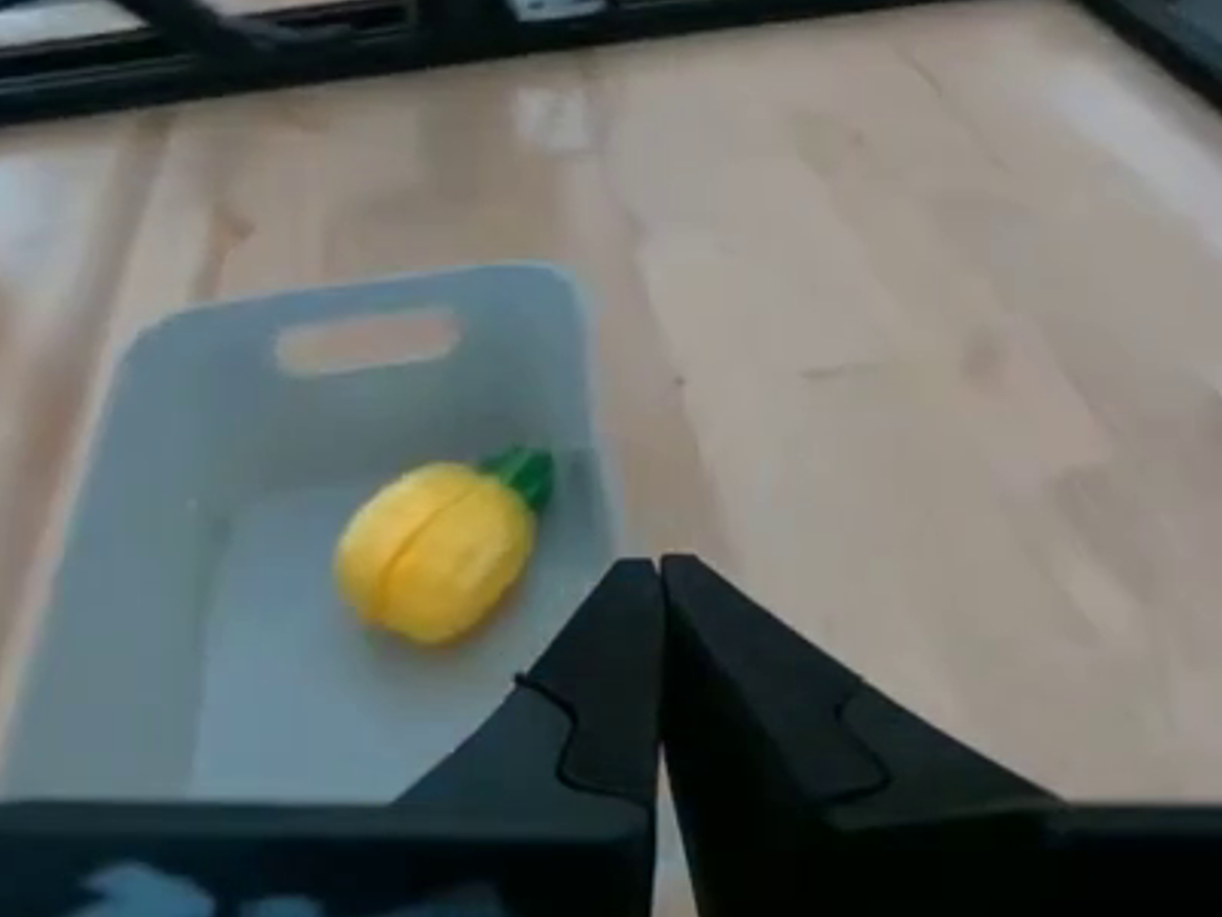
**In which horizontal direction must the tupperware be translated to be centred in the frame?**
right

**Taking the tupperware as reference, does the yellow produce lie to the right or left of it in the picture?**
right

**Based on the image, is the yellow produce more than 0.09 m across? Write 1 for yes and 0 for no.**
0

